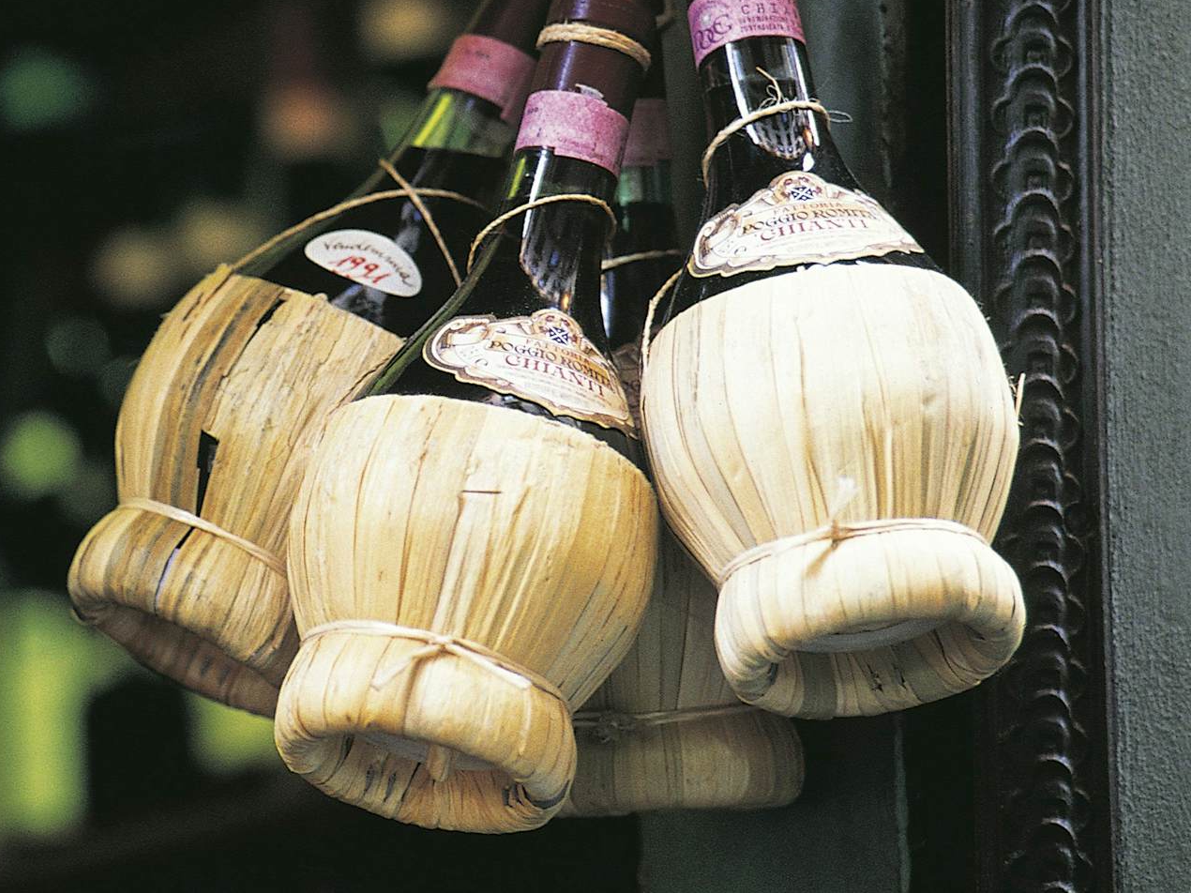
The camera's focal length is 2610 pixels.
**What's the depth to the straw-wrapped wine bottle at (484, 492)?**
85.6 cm

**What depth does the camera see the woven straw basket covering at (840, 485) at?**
84.1 cm

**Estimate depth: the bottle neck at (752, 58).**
94.9 cm

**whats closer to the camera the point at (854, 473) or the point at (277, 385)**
the point at (854, 473)

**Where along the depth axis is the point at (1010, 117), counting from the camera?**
104.5 cm

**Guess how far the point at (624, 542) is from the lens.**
87.7 cm

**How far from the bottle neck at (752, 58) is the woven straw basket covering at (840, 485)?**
18.3 cm

